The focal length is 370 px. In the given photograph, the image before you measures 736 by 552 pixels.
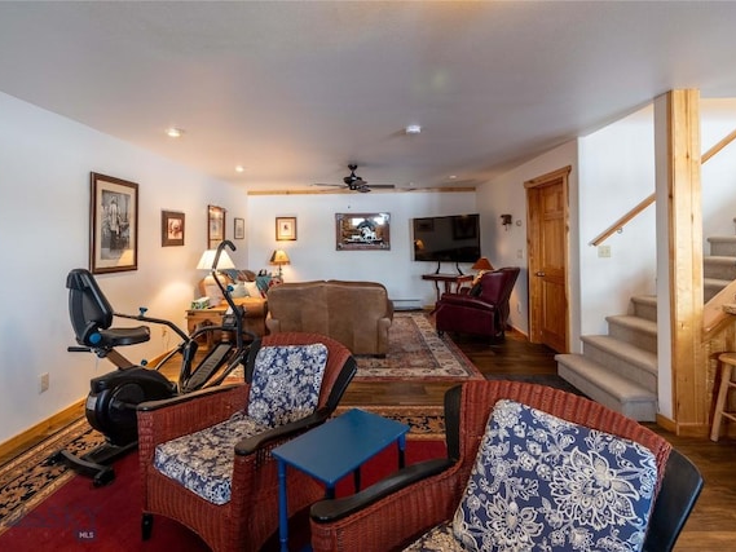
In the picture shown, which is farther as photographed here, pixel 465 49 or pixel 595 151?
pixel 595 151

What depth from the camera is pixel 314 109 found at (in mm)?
2833

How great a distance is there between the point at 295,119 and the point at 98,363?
2795mm

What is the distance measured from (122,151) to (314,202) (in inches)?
155

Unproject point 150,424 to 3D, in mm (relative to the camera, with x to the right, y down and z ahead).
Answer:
(-957, 654, 1581)

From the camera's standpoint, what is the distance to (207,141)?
143 inches

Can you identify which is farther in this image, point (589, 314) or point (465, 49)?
point (589, 314)

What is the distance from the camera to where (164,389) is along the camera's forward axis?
7.88ft

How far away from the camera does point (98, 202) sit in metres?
3.18

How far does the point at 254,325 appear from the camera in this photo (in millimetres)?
4781

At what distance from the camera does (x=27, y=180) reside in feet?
8.32

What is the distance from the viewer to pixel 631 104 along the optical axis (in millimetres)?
2893

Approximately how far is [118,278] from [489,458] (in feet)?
12.1

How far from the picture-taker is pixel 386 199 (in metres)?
7.27

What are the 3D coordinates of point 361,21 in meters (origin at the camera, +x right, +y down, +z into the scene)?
(-0.03, -1.21, 1.73)

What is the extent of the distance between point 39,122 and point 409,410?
357cm

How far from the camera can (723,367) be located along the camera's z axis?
239 cm

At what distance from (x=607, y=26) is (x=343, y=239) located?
18.7 ft

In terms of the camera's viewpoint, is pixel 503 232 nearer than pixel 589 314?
No

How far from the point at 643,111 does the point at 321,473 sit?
12.8 feet

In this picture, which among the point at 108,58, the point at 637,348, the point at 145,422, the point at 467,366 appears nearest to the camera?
the point at 145,422

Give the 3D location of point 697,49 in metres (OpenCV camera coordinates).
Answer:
(1.84, -1.27, 2.09)

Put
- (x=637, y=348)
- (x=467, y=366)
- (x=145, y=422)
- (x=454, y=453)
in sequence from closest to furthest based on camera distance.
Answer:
(x=454, y=453) < (x=145, y=422) < (x=637, y=348) < (x=467, y=366)
